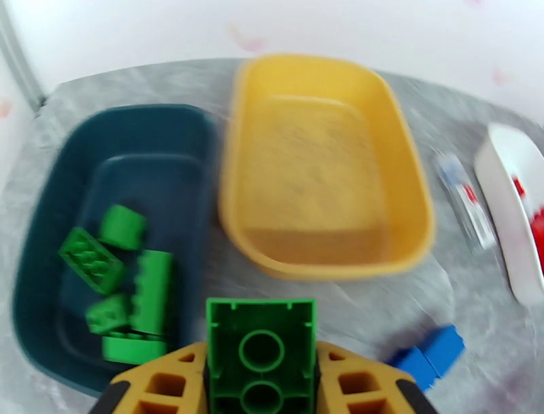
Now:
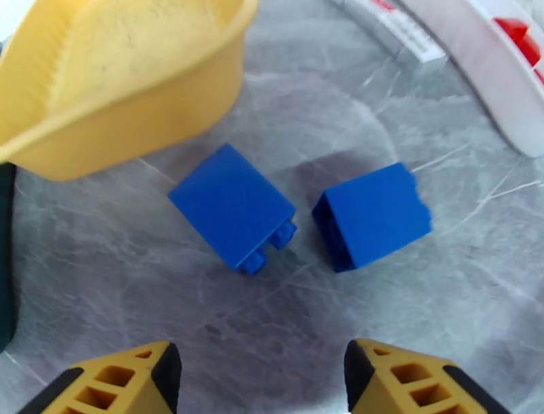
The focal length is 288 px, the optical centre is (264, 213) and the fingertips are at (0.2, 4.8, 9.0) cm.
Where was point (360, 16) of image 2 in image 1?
[456, 202]
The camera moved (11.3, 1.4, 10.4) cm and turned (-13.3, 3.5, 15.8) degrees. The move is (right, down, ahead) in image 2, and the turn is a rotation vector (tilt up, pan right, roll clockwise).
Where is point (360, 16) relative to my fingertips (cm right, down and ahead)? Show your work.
Same point in image 1: (456, 202)
Lens distortion: too large to triangulate
Estimated depth ≈ 16.1 cm
Right of the camera ≈ 7.1 cm
Down from the camera ≈ -14.4 cm
From the fingertips = (right, down, depth) - fingertips = (7.1, -14.4, 16.1) - (0.2, 4.8, 9.0) = (6.9, -19.2, 7.1) cm
Would closing now pinch that exact spot? no
